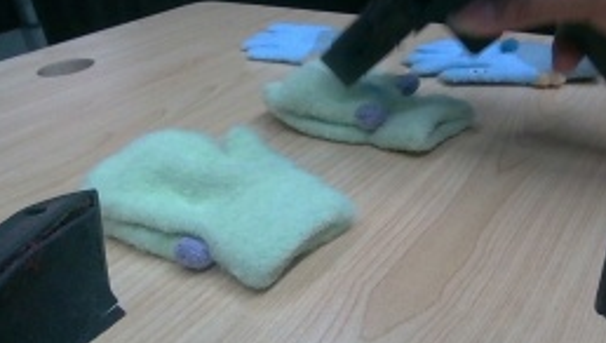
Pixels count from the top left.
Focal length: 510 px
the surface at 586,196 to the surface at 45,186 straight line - 27.1 centimetres.
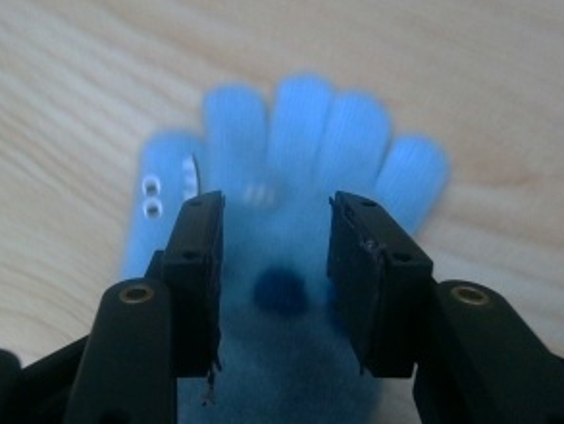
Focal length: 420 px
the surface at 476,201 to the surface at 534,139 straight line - 3.4 centimetres.
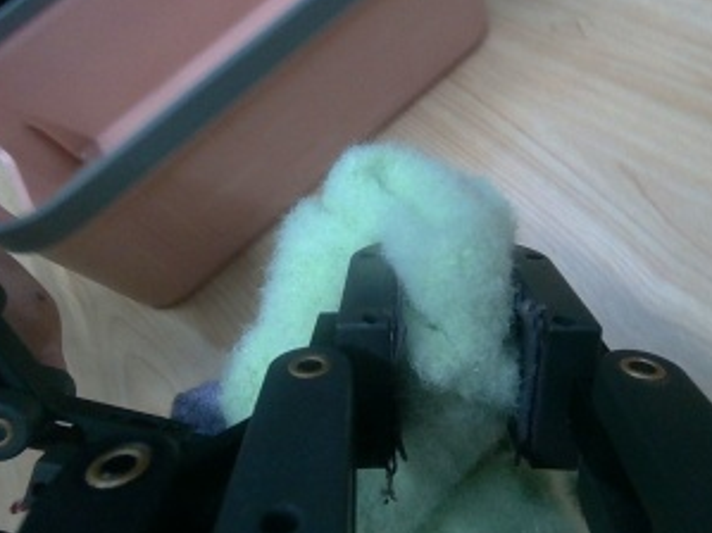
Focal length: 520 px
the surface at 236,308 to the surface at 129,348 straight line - 6.1 centimetres.
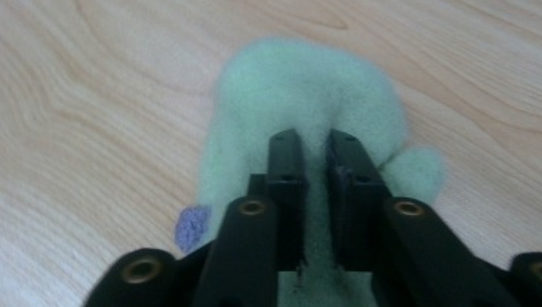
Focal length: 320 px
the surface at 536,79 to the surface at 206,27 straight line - 14.9 centimetres.
